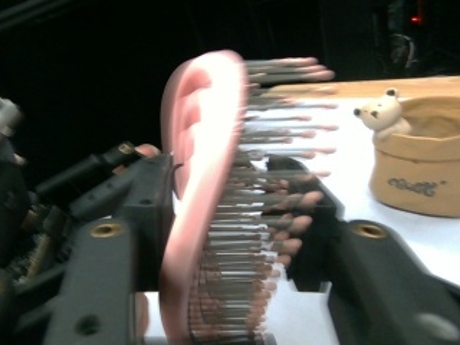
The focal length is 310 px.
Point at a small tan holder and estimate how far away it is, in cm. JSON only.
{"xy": [433, 161], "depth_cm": 22.4}
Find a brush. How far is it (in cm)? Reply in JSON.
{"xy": [240, 217], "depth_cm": 8.4}
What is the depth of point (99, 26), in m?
1.11
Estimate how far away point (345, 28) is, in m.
1.37
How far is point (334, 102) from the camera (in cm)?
47.6
